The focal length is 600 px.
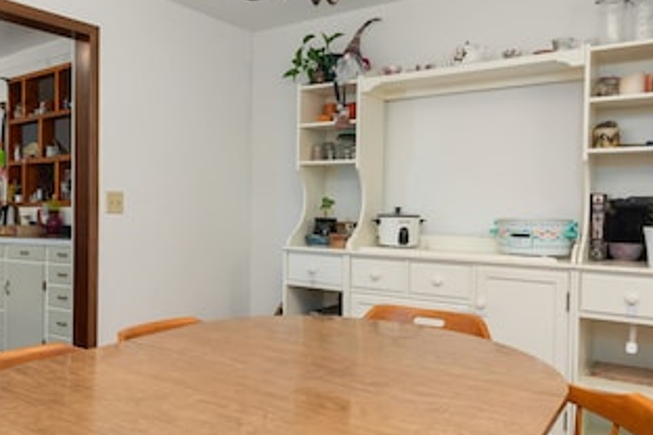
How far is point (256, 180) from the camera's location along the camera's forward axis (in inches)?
161

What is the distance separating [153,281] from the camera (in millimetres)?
3273

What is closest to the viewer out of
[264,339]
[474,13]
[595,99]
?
[264,339]

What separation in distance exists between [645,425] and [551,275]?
1.48m

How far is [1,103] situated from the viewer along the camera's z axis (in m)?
4.47

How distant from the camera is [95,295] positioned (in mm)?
2847

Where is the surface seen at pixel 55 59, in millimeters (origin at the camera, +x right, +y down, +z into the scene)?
(-2021, -1180, 4147)

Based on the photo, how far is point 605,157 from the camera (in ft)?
10.2

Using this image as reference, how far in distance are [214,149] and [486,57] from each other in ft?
5.31

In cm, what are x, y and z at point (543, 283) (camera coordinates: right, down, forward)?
(90, 29, 285)

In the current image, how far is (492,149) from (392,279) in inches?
35.2

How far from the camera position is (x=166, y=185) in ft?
11.0

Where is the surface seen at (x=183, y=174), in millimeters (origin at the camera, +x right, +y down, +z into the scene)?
(-869, -256, 3477)

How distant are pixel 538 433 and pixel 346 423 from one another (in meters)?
0.34

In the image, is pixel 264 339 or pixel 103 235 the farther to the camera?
pixel 103 235

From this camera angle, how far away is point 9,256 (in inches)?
148

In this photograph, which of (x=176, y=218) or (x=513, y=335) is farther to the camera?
(x=176, y=218)

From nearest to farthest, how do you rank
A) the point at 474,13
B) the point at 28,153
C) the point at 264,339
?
the point at 264,339 < the point at 474,13 < the point at 28,153

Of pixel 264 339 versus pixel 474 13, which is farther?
pixel 474 13

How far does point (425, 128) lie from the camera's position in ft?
11.6

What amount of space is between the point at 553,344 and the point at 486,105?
1.28 meters

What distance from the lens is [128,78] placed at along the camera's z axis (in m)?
3.09

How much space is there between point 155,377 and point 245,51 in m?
3.10
